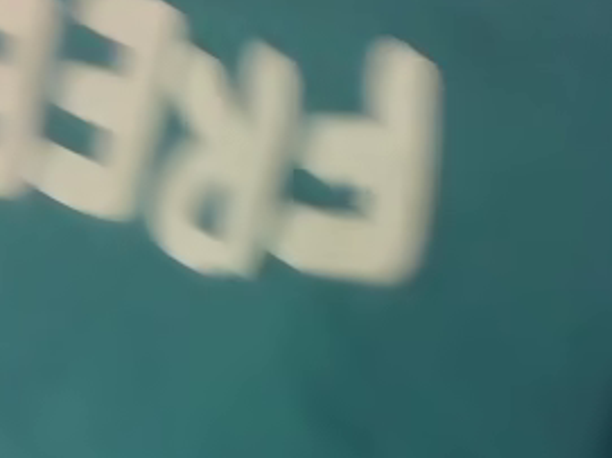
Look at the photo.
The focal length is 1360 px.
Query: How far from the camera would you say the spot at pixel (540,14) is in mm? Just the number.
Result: 292
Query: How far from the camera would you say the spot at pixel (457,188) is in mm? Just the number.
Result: 296
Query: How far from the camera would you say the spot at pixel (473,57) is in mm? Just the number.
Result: 300
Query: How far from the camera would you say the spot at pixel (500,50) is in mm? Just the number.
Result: 297
